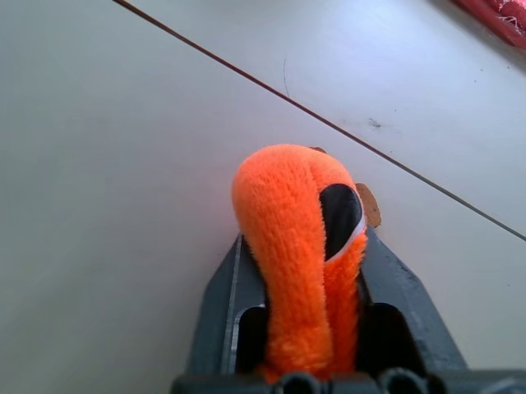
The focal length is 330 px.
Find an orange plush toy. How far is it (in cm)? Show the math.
Location: (298, 208)
Endpoints: (260, 268), (363, 251)
Size in the image = √((363 - 260)² + (268 - 251)²) = 104 px
True size ≈ 2.2 cm
Distance = focal length · true size / size in the image = 330 · 2.2 / 104 = 7.0 cm
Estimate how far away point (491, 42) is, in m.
0.254
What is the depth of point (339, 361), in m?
0.060
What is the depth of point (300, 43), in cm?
16.8
